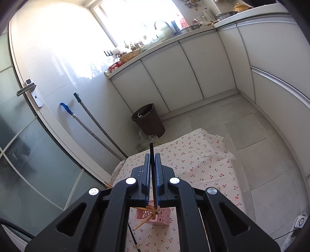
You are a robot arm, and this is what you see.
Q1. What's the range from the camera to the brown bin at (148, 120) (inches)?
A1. Approx. 42.8 in

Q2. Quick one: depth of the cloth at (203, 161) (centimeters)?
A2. Approx. 44.2 cm

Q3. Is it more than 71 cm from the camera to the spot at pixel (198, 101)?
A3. Yes

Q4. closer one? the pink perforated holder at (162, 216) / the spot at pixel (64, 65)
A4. The pink perforated holder at (162, 216)

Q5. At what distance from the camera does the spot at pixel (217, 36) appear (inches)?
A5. Approx. 28.7 in

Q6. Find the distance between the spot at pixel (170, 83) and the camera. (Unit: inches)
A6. Approx. 44.1 in

